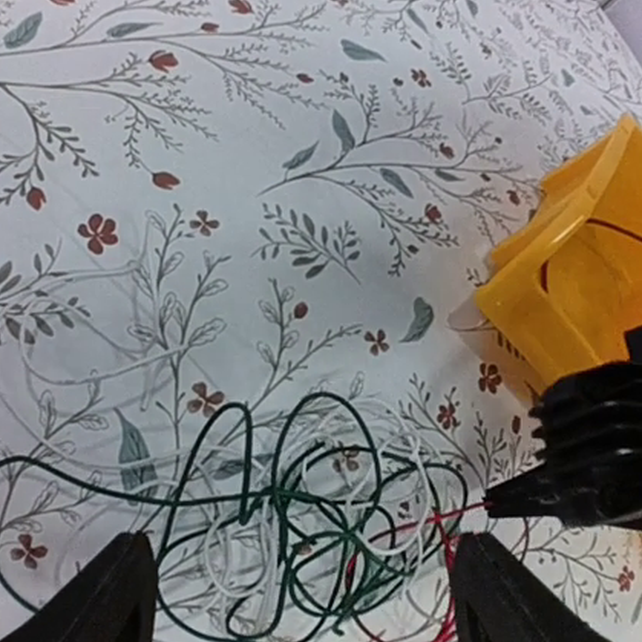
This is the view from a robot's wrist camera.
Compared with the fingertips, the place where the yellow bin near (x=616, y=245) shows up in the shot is higher.
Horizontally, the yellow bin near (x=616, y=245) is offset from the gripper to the right.
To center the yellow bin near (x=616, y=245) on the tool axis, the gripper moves 22.7 cm right and 2.3 cm down.
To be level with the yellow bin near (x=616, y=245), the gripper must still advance 25.4 cm.
